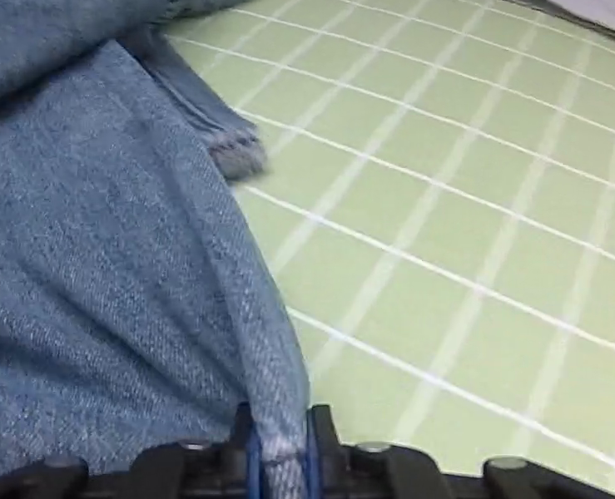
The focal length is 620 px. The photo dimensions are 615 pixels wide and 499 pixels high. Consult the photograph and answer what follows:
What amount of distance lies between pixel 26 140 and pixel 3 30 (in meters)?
0.078

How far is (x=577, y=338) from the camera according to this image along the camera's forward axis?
8.78 inches

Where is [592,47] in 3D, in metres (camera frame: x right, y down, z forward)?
(0.190, -0.135, 0.367)

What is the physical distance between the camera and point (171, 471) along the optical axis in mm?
85

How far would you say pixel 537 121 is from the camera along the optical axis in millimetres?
312

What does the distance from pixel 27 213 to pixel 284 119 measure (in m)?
0.141

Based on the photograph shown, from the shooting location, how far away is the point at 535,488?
0.081m

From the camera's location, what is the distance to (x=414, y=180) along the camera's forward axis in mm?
281

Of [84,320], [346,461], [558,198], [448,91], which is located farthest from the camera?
[448,91]

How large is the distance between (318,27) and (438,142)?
13.1cm

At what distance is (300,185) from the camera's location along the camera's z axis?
279 mm

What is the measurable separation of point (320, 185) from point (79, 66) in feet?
0.458

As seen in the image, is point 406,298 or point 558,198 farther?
point 558,198

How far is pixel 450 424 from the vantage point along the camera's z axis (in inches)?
7.96

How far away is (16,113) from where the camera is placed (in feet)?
0.909

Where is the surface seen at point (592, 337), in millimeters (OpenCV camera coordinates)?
(112, 34, 224)

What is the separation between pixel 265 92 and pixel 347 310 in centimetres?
14.9

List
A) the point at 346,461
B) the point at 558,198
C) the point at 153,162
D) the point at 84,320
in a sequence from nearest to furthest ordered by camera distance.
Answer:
the point at 346,461 → the point at 84,320 → the point at 153,162 → the point at 558,198

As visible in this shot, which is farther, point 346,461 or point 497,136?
point 497,136

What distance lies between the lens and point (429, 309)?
0.765 ft

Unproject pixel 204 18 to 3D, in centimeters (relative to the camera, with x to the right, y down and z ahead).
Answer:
(-6.7, -15.3, 38.8)

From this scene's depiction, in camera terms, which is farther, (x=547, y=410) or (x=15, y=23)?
(x=15, y=23)

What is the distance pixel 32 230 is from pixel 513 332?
0.184 meters
